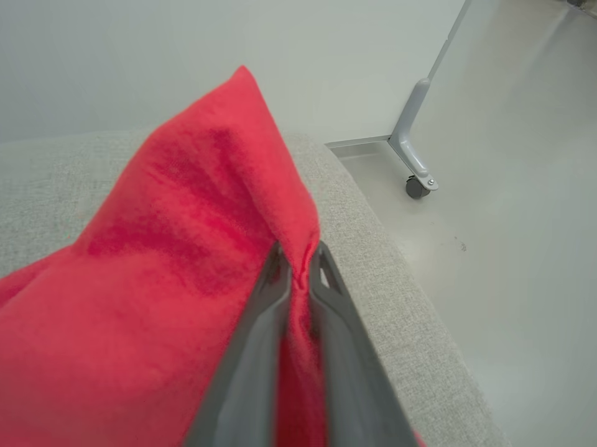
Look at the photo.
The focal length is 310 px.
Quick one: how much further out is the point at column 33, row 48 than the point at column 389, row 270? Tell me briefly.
15.6 centimetres more distance.
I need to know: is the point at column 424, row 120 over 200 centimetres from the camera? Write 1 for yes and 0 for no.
0
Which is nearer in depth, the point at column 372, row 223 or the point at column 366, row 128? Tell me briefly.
Looks like the point at column 372, row 223.
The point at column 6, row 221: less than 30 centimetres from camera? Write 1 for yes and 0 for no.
1
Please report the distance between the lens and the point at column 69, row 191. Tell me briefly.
Roughly 22.5 centimetres.
